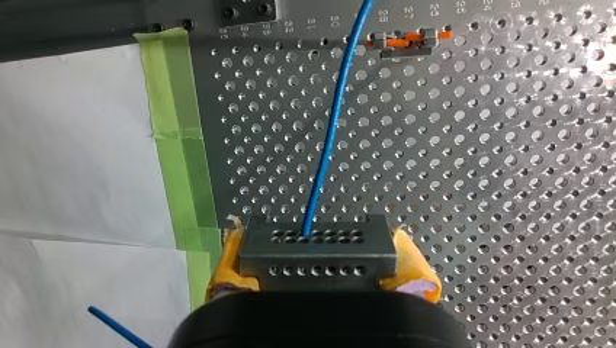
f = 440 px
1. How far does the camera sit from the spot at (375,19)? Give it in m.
Approximately 0.360 metres.
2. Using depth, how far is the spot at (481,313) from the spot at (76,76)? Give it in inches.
It's about 17.9 inches.
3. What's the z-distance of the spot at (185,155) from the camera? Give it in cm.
About 43.0 centimetres.
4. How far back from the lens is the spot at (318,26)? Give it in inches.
Roughly 14.6 inches from the viewpoint.
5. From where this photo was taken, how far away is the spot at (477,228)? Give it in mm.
Roughly 391 millimetres from the viewpoint.
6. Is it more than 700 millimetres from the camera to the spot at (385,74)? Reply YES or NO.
NO
